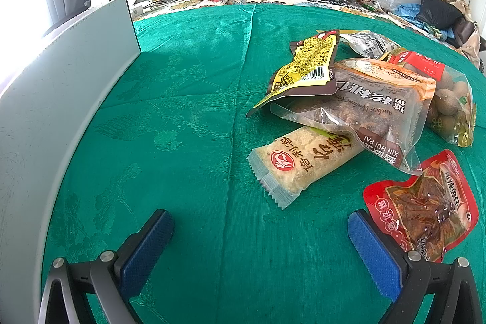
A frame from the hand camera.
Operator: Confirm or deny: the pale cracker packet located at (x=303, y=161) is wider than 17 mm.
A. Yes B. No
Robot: A. Yes
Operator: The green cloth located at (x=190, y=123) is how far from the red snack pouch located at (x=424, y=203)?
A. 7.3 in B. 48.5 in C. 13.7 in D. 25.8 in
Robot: A. 7.3 in
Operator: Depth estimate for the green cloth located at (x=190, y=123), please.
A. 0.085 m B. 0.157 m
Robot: B. 0.157 m
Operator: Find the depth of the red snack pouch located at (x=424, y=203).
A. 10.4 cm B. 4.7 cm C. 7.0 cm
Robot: A. 10.4 cm
